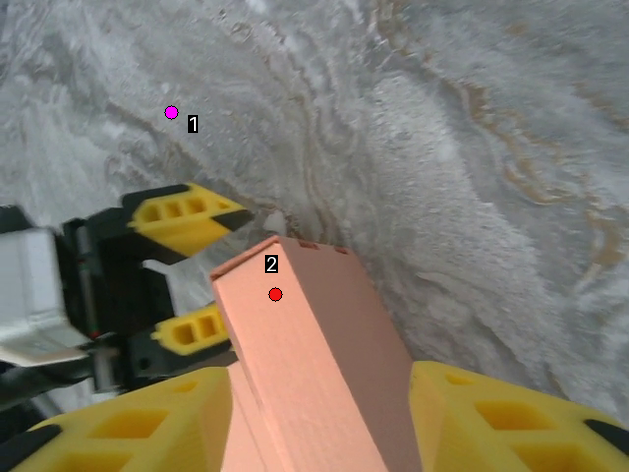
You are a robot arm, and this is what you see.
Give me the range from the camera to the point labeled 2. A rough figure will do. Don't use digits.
one hundred fifty-eight millimetres
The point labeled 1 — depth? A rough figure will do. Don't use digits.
three hundred forty-five millimetres
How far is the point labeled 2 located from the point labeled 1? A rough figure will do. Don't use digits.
two hundred fifty-seven millimetres
